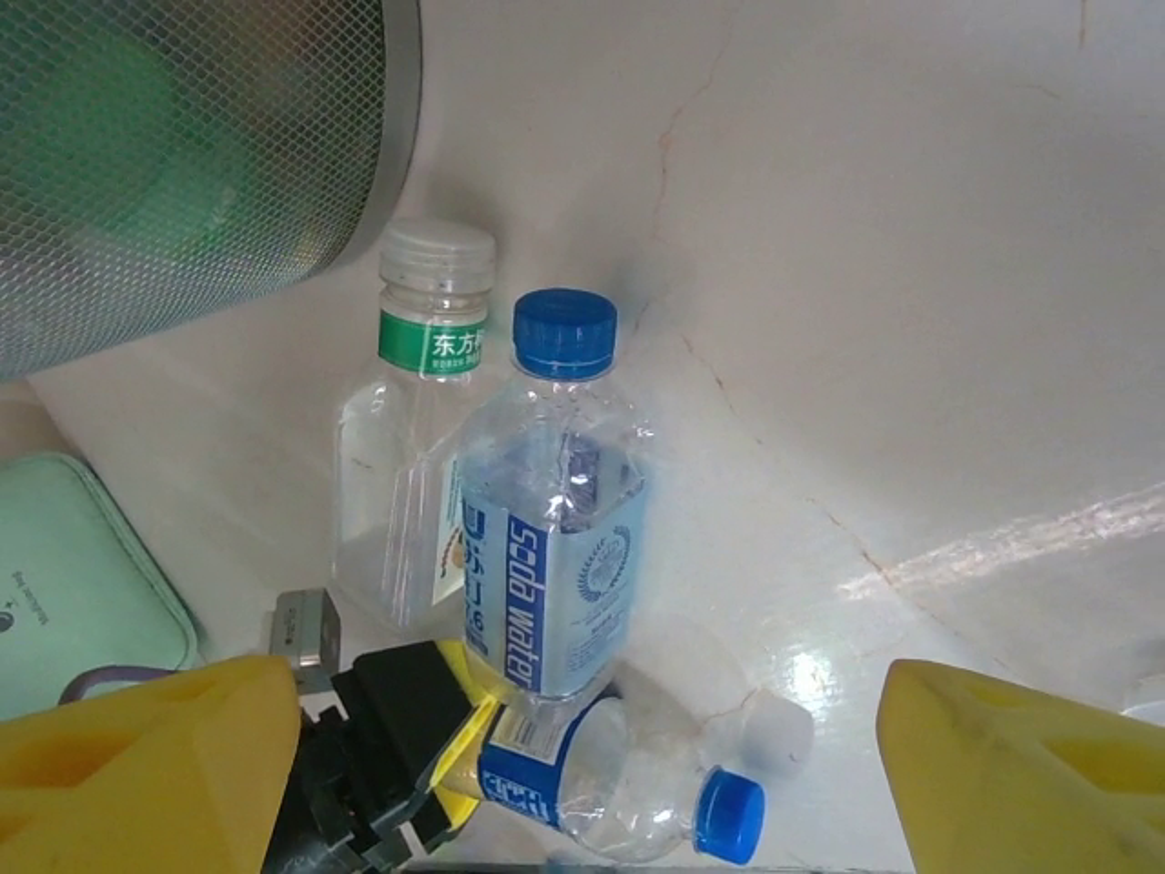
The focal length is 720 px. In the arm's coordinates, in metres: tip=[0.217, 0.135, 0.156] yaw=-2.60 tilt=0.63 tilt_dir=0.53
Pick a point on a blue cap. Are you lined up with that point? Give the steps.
Blue cap: pixel (565, 326)
Going straight down, the gripper lands at: (895, 374)
Error right in the picture ≈ -0.085 m
Error up in the picture ≈ 0.007 m
Picture right, in the arm's axes = (cos(yaw), sin(yaw)) = (cos(-2.60), sin(-2.60)) = (-0.857, -0.516)
Picture up, in the arm's axes = (-sin(yaw), cos(yaw)) = (0.516, -0.857)
Move = error right × picture right + error up × picture up = -0.085 × (-0.857, -0.516) + 0.007 × (0.516, -0.857) = (0.076, 0.038) m
New position = tip + move = (0.217, 0.135) + (0.076, 0.038) = (0.293, 0.173) m
Length of the move = √(0.076² + 0.038²) = 0.085 m
Lined up (within 0.02 m)? 0.085 ≥ 0.02, so no
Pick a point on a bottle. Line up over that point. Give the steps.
Bottle: pixel (397, 559)
Going straight down, the gripper lands at: (895, 374)
Error right in the picture ≈ -0.155 m
Error up in the picture ≈ -0.096 m
Picture right, in the arm's axes = (cos(yaw), sin(yaw)) = (cos(-2.60), sin(-2.60)) = (-0.857, -0.516)
Picture up, in the arm's axes = (-sin(yaw), cos(yaw)) = (0.516, -0.857)
Move = error right × picture right + error up × picture up = -0.155 × (-0.857, -0.516) + (-0.096) × (0.516, -0.857) = (0.083, 0.162) m
New position = tip + move = (0.217, 0.135) + (0.083, 0.162) = (0.300, 0.297) m
Length of the move = √(0.083² + 0.162²) = 0.182 m
Lined up before the move (within 0.02 m)? 0.182 ≥ 0.02, so no
